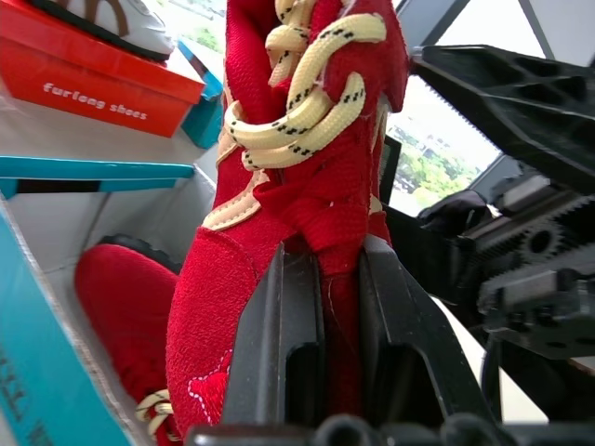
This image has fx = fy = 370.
[request] Ranking the spot at x=9, y=347 and the shoes at x=126, y=308 by distance from the camera, which comes out farther? Answer in JSON.
[reply] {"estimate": "shoes at x=126, y=308"}
[request] Ranking the spot at x=559, y=203 and the spot at x=325, y=267 by distance from the camera, which comes out farther? Answer in JSON.
[reply] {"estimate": "spot at x=559, y=203"}
[request] Ranking the spot at x=19, y=89 and the spot at x=21, y=409 by distance from the camera, which comes out farther? Answer in JSON.
[reply] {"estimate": "spot at x=19, y=89"}
